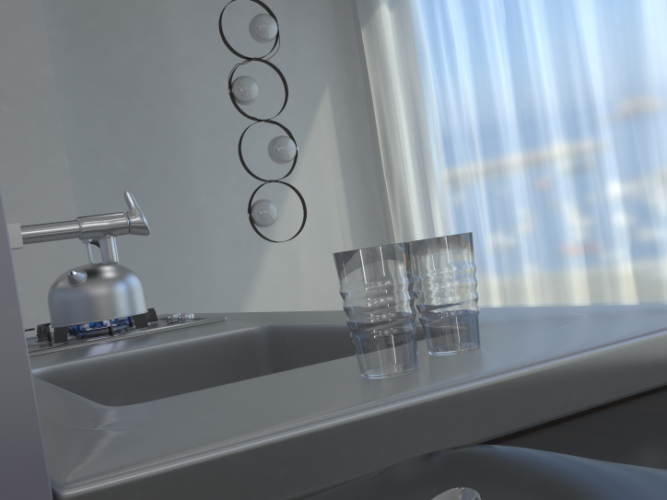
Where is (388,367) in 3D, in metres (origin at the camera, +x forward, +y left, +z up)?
(0.73, -0.05, -0.11)

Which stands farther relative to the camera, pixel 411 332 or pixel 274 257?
pixel 274 257

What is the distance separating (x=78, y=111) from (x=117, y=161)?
13.6 inches

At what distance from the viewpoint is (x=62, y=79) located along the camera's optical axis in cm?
472

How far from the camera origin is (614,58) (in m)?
3.60

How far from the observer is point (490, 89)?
4.42 meters

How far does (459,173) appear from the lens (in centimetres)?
472

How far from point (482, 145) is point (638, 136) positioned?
3.39ft

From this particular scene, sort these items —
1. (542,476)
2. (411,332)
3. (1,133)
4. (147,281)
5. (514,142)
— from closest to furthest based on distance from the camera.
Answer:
(542,476), (411,332), (1,133), (514,142), (147,281)

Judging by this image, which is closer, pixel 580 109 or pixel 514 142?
pixel 580 109

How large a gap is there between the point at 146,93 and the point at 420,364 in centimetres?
445

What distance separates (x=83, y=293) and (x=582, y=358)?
1.36 m

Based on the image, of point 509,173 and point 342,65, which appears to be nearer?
point 509,173

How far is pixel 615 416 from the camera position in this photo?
0.69m

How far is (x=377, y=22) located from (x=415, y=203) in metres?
1.19

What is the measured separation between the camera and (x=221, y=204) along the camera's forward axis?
5106 millimetres

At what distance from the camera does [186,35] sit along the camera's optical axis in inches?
200

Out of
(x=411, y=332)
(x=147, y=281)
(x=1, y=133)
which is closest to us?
(x=411, y=332)

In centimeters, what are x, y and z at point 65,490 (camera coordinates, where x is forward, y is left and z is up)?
(52, 17, -15)

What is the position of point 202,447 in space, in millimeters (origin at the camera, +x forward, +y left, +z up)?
(567, 91, -138)

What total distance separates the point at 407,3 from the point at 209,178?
161 cm

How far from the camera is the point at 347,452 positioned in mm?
610

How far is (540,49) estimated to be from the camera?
4.03 metres
